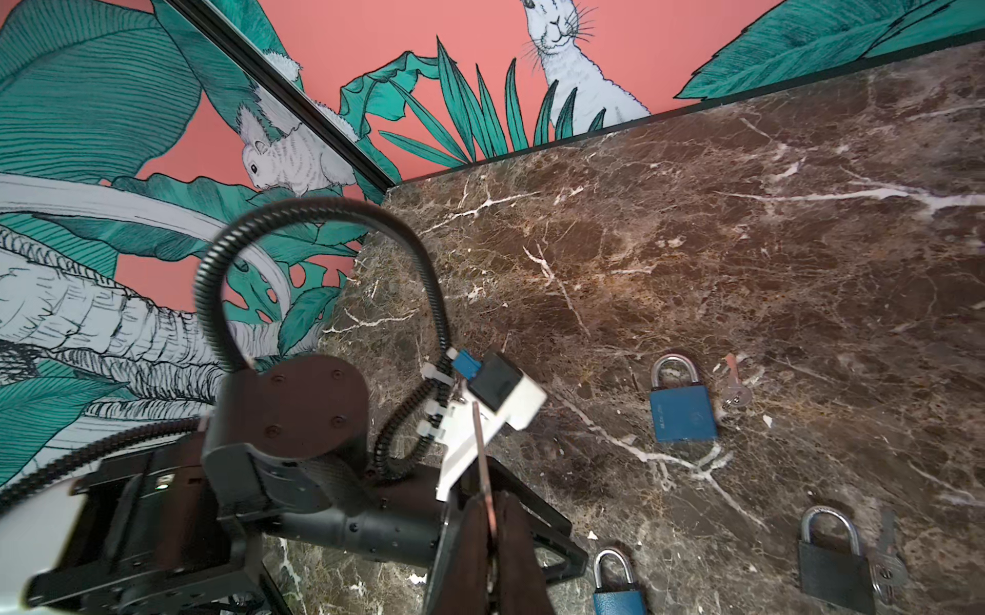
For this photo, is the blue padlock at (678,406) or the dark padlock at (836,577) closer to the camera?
the dark padlock
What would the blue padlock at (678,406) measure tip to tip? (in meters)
approximately 0.071 meters
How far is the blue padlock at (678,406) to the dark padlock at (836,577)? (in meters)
approximately 0.121 meters
